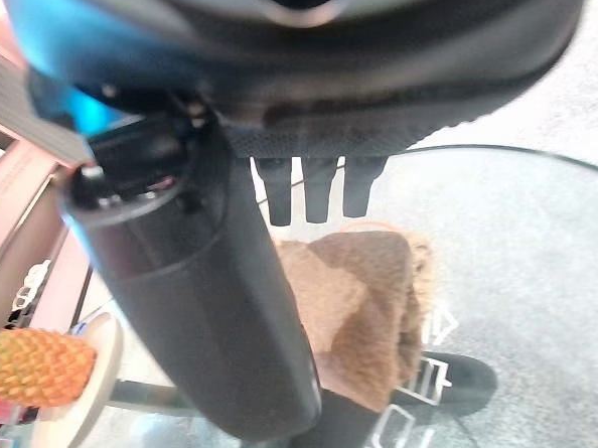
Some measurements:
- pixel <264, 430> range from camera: 0.071m
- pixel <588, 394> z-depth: 0.337m
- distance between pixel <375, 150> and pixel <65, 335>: 0.466m
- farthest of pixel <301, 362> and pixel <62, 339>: pixel <62, 339>
